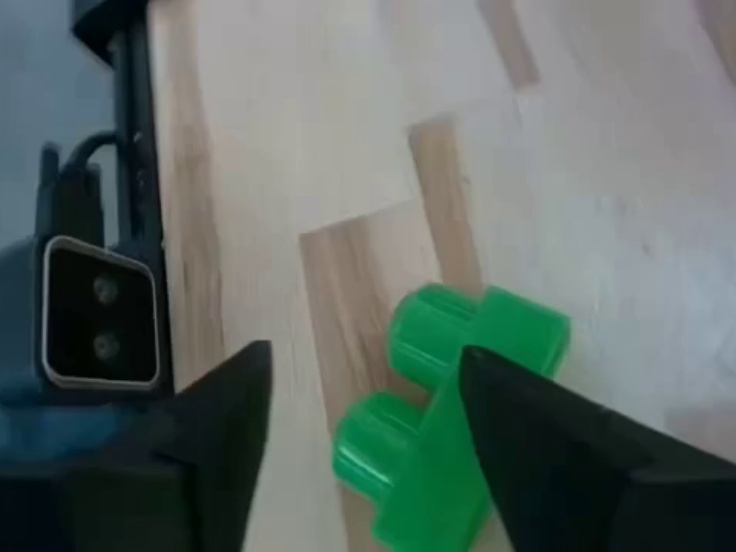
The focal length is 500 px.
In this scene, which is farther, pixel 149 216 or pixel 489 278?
pixel 149 216

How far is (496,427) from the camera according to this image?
0.09 m

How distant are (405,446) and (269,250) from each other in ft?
0.28

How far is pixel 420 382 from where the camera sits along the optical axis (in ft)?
0.42

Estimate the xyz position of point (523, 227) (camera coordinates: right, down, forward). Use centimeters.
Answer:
(4.5, -1.4, 15.1)

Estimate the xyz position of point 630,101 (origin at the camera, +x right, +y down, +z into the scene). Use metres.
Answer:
(0.075, -0.050, 0.151)

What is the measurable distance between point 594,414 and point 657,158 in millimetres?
99

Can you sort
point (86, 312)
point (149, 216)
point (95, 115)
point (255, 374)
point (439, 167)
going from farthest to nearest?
point (95, 115) → point (149, 216) → point (439, 167) → point (86, 312) → point (255, 374)

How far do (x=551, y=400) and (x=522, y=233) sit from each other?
0.08 m

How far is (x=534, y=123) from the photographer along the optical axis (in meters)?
0.16

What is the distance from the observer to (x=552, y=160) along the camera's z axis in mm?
153

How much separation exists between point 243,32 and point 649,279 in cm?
17.2

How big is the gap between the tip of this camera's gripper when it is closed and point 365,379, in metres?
0.04

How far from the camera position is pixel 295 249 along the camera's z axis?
0.17 meters

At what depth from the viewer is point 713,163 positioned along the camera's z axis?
0.464 ft

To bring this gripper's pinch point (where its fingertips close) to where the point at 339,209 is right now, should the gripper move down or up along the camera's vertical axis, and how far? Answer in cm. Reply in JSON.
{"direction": "up", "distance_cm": 4.1}

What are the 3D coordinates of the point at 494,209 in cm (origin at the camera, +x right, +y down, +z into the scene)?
(3.8, -2.0, 15.4)

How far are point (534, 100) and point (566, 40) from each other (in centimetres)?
2.2

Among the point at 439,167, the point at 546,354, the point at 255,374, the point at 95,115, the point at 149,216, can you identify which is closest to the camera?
the point at 255,374

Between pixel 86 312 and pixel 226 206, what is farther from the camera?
pixel 226 206

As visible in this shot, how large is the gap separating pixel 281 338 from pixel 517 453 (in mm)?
96

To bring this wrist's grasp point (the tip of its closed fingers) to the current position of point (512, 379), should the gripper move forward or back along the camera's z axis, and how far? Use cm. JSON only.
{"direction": "back", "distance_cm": 2.1}

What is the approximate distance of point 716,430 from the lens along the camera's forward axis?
0.13 metres

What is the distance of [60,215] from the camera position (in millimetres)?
156

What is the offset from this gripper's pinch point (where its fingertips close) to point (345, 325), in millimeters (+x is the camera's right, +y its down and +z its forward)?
(-8, -3, 48)

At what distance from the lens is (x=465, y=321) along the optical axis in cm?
12.1

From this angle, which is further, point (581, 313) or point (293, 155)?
point (293, 155)
